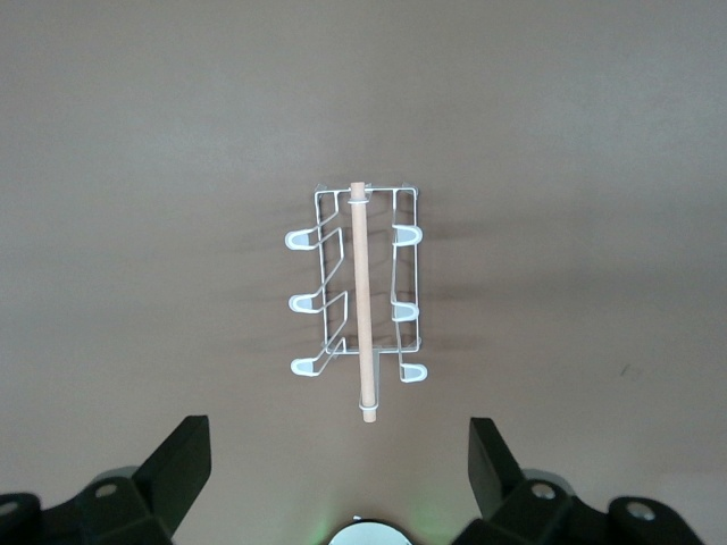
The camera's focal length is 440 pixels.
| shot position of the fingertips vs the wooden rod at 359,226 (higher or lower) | lower |
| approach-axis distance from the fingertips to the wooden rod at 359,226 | 26.1 cm |
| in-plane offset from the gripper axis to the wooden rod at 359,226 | right: 0.3 cm, then up: 8.8 cm |
